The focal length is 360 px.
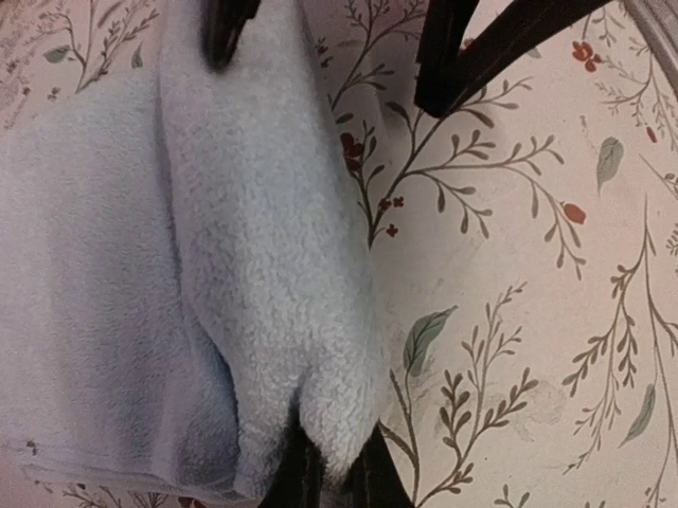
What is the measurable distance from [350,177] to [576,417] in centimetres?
12.4

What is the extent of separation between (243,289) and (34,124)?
0.549ft

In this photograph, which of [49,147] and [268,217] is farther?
[49,147]

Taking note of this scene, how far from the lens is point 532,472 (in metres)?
0.102

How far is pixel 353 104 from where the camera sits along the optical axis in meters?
0.132

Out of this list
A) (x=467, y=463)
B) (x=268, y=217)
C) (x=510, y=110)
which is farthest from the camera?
(x=510, y=110)

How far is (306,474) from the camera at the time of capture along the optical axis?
65mm

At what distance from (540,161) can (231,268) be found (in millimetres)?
117

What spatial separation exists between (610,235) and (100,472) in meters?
0.232

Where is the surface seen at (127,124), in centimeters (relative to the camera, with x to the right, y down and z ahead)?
(-9.0, -5.4, 13.2)

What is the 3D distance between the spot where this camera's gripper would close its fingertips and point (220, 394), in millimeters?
42

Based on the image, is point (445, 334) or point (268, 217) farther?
point (445, 334)

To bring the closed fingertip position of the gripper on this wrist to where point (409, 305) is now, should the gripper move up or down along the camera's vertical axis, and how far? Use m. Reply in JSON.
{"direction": "up", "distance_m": 0.033}

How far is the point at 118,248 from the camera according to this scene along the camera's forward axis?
0.411ft

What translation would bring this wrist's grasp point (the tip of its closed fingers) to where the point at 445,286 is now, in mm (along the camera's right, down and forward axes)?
(36, -39, 24)

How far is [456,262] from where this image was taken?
0.388 ft

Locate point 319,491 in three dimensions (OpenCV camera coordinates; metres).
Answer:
(-0.004, 0.054, 0.068)

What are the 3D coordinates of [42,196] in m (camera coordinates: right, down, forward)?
(-0.138, -0.025, 0.130)

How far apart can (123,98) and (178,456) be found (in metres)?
0.149

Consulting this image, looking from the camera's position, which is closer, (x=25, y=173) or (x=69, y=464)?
(x=69, y=464)

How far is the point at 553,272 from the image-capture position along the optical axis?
114 mm

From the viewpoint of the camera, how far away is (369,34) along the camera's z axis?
0.452 feet

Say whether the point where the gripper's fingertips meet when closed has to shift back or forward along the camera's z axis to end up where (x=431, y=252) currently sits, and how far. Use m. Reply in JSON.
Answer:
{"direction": "forward", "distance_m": 0.026}

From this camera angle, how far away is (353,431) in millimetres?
72

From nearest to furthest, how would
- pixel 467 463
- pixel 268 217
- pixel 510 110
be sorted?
1. pixel 268 217
2. pixel 467 463
3. pixel 510 110

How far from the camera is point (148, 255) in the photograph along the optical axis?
12.4 cm
